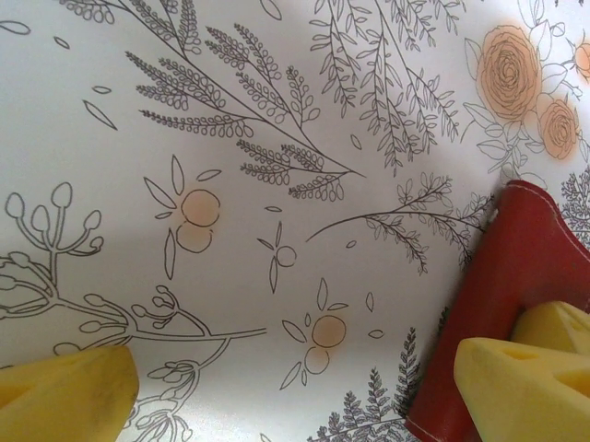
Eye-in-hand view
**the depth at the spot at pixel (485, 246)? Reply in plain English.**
The depth of the spot at pixel (485, 246) is 14.5 cm.

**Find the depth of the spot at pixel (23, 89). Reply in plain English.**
The spot at pixel (23, 89) sits 8.1 cm from the camera.

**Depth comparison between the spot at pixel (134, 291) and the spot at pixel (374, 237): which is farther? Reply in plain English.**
Depth comparison of the spot at pixel (134, 291) and the spot at pixel (374, 237): the farther is the spot at pixel (374, 237).

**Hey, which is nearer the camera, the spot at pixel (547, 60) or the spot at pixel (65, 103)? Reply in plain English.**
Checking the spot at pixel (547, 60) against the spot at pixel (65, 103), the one with less depth is the spot at pixel (65, 103).

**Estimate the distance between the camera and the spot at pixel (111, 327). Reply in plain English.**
The estimated depth of the spot at pixel (111, 327) from the camera is 9.1 cm.

